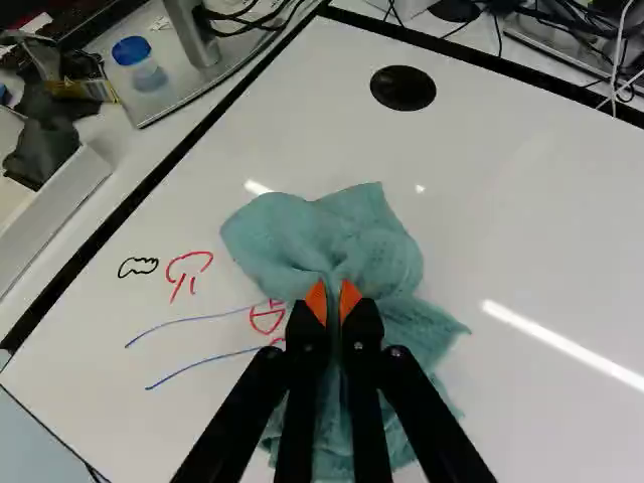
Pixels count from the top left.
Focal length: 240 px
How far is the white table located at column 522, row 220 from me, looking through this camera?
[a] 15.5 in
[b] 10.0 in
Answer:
[b] 10.0 in
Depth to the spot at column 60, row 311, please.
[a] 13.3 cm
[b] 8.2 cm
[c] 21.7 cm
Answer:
[c] 21.7 cm
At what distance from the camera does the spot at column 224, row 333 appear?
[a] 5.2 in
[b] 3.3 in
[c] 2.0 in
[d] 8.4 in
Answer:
[d] 8.4 in
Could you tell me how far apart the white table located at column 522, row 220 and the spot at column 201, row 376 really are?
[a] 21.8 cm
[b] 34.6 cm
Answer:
[b] 34.6 cm
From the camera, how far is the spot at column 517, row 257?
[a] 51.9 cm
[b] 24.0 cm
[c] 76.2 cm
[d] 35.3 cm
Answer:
[b] 24.0 cm
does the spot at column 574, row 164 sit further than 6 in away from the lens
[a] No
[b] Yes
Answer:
[b] Yes
